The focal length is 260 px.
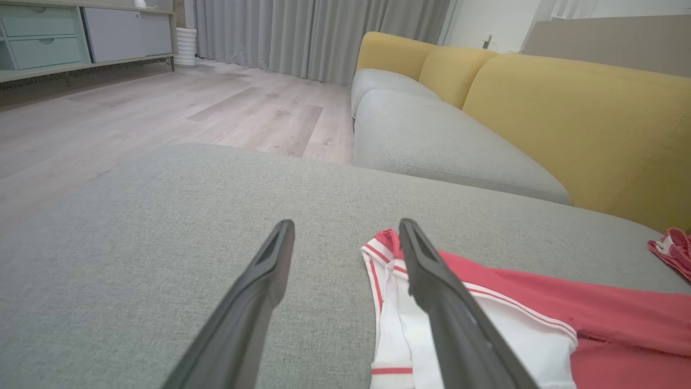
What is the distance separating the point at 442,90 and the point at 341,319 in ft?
6.631

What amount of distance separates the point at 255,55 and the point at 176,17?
0.971m

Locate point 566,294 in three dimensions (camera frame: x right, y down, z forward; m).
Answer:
(0.230, 0.093, 0.267)

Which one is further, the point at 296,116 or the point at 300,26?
the point at 300,26

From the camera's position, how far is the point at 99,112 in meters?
1.387

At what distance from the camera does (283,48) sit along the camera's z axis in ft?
10.771

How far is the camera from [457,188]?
1.563ft

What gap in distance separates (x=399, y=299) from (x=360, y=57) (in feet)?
9.405

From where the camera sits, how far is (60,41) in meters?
1.379

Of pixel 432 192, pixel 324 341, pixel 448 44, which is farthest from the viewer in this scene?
pixel 448 44

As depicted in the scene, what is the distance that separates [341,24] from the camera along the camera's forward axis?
313.1 cm

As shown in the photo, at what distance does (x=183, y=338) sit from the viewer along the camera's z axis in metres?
0.185

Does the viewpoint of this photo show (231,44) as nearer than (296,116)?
No

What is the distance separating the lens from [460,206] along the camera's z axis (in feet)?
1.319

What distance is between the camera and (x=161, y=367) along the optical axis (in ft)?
0.552

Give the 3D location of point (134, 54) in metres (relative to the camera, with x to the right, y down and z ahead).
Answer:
(-1.603, -1.150, 1.923)

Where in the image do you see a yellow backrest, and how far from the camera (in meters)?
[572,119], 0.795 meters

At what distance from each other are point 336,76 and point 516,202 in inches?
135.67
